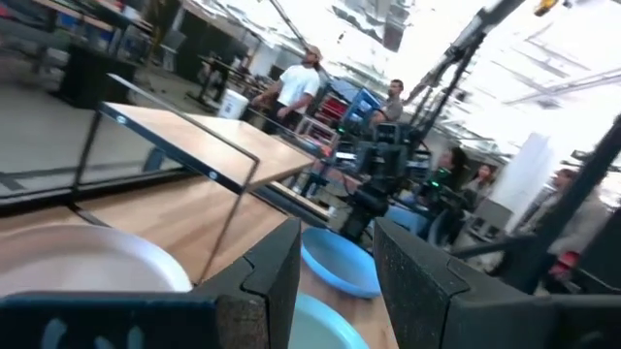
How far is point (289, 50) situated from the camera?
471.1 centimetres

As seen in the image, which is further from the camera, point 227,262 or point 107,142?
point 107,142

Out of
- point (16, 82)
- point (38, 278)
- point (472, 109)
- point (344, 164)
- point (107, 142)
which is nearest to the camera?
point (38, 278)

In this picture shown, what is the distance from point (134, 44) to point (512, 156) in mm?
5249

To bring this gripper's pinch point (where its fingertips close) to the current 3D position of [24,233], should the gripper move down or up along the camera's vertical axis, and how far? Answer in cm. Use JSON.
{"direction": "down", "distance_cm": 3.6}

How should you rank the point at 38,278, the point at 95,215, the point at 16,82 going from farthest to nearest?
the point at 16,82
the point at 95,215
the point at 38,278

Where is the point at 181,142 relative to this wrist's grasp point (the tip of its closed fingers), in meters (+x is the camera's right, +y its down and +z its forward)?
(-0.165, -0.060, 0.262)

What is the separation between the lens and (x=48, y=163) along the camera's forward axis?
6.810 ft

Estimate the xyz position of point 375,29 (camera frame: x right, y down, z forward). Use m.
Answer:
(0.878, -2.081, 4.406)

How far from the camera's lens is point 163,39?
14.382 feet

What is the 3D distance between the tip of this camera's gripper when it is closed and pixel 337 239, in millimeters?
594

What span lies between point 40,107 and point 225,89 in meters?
2.394

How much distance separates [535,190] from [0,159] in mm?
4953

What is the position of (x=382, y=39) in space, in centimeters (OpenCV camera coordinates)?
(98.8, -194.6, 441.1)

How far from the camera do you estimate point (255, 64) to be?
4.728 m

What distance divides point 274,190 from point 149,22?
4563 mm

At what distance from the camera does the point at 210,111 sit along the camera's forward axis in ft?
15.417

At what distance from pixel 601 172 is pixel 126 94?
13.685ft

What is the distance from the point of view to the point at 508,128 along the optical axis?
4.208 metres

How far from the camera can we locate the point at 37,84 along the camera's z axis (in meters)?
3.230

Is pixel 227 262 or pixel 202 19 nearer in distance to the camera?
pixel 227 262

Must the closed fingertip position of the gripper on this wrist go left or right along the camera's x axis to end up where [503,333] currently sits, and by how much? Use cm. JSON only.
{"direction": "right", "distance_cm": 1.8}

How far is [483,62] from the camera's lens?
13.459ft

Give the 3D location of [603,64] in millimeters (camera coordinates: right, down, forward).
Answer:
(3030, -1177, 3247)

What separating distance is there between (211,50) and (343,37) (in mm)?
1941

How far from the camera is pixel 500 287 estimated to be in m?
0.062
